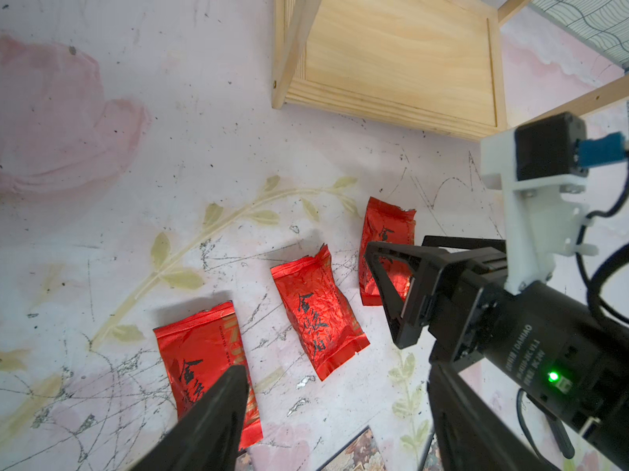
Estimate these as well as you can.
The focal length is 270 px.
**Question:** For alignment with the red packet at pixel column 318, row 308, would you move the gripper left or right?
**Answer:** Left.

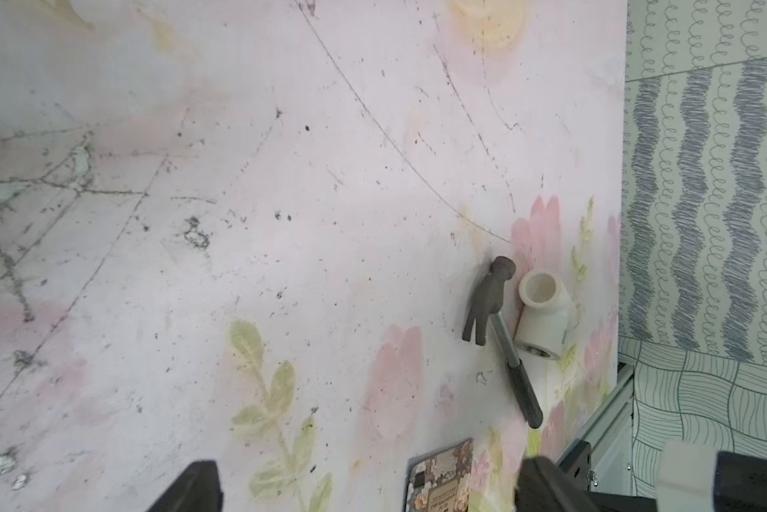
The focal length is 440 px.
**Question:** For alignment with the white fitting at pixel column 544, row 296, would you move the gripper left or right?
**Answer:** Right.

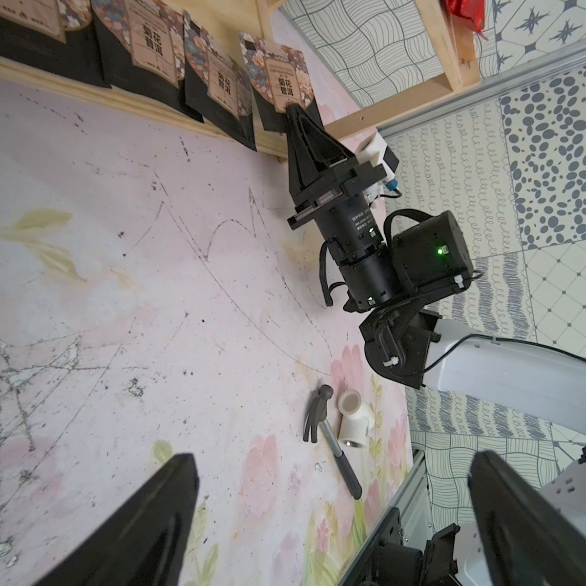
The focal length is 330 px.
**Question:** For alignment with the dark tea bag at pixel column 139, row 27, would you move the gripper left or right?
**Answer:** Left.

